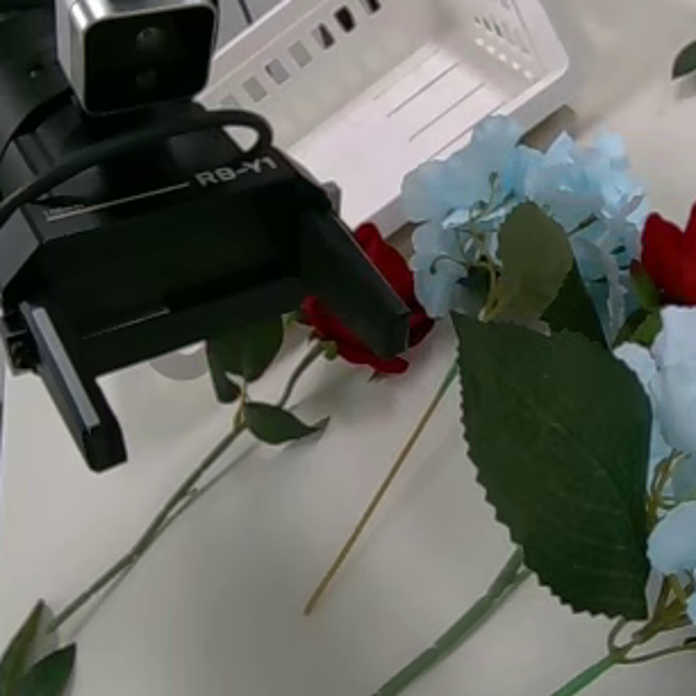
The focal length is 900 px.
Measured from the camera, the green stem near x=499, y=590 is 39.2 cm away.
Taking its longest dimension, the large leaf near x=565, y=446 measures about 8.2 cm.
Seen from the camera, the large leaf near x=565, y=446 lies at a depth of 27.2 cm.
